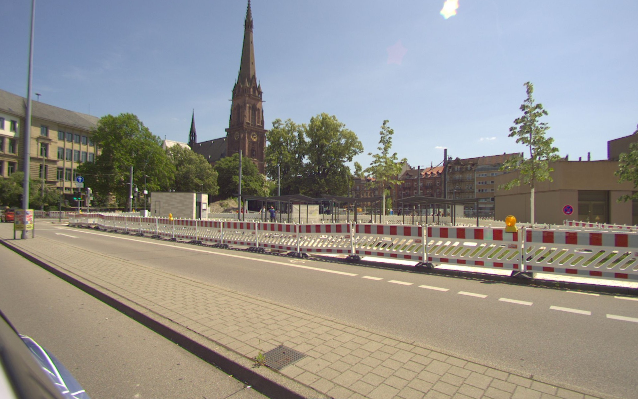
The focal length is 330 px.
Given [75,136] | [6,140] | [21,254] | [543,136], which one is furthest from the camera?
[75,136]

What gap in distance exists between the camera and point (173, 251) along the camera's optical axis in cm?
1190

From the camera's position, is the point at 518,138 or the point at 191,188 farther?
the point at 191,188

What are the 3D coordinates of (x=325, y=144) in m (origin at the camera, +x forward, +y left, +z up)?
(61.20, -2.15, 9.60)

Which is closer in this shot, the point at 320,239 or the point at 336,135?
the point at 320,239

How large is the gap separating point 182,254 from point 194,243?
4413 millimetres

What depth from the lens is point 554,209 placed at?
66.4 feet

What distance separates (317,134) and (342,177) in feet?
31.2

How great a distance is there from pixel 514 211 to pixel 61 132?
3469 inches

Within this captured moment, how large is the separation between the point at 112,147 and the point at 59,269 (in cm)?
6711

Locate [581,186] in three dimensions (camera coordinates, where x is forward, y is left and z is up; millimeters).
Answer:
(19561, -15761, 689)

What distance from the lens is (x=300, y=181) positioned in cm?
6522

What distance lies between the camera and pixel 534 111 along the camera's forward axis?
11.4 meters

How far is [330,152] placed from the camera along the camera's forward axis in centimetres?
6560

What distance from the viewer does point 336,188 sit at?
62.8 m

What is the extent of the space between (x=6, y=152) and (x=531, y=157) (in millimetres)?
86325

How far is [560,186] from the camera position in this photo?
777 inches

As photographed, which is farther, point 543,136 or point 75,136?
point 75,136

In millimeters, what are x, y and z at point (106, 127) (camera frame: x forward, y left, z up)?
(65833, 41276, 13739)

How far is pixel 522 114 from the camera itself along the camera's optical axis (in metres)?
11.4

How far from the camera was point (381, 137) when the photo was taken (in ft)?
53.6

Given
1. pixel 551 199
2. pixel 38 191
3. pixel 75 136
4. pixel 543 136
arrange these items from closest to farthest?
1. pixel 543 136
2. pixel 551 199
3. pixel 38 191
4. pixel 75 136

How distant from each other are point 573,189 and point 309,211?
63.7ft
